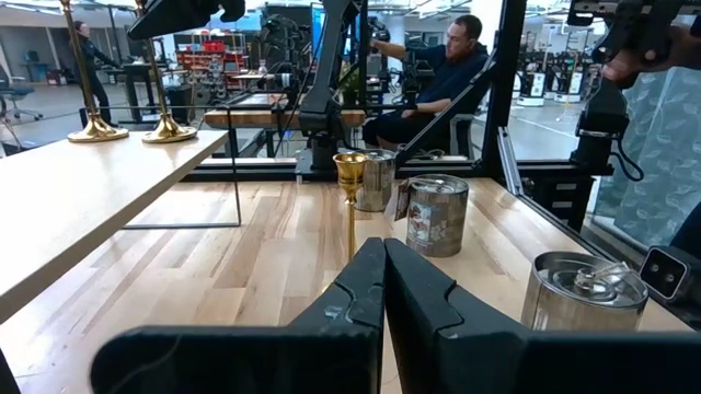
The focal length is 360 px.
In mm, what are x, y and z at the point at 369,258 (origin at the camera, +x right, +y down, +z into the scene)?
(4, 15, 90)

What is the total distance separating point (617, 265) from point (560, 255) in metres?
0.04

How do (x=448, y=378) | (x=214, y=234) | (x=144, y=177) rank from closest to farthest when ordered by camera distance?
1. (x=448, y=378)
2. (x=144, y=177)
3. (x=214, y=234)

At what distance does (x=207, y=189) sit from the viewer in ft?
2.27

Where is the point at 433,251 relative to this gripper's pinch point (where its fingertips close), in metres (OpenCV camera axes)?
(0.098, 0.050, 0.371)

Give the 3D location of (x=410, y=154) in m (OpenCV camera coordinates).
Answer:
(0.126, -0.101, 0.786)

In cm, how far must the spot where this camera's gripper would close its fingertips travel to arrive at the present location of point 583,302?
20.1

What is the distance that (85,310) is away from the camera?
378 millimetres

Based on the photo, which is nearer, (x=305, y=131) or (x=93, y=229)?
(x=93, y=229)

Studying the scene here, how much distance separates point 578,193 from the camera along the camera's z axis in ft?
2.58

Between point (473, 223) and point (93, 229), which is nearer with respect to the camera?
point (93, 229)

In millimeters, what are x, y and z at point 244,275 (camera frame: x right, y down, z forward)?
(-133, 92, 434)

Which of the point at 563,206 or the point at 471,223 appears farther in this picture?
the point at 563,206

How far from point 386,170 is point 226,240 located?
281 millimetres

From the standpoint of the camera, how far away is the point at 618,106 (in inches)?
27.35

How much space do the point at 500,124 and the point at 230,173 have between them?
57.5 cm

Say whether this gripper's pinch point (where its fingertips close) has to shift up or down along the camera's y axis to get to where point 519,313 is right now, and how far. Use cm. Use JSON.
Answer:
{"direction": "down", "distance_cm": 10.3}

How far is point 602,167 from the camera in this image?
75.8 cm

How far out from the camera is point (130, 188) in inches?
12.55

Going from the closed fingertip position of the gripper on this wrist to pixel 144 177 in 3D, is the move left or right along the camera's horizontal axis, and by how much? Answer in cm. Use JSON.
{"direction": "left", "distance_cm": 21.3}

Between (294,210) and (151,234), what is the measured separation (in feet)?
0.72

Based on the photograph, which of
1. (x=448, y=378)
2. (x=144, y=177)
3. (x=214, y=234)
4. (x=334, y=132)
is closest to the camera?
(x=448, y=378)

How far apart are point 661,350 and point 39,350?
453mm

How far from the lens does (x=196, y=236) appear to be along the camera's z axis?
20.68 inches

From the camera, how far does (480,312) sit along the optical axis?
0.06m

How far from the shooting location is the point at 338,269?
446mm

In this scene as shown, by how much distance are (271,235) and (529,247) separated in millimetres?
375
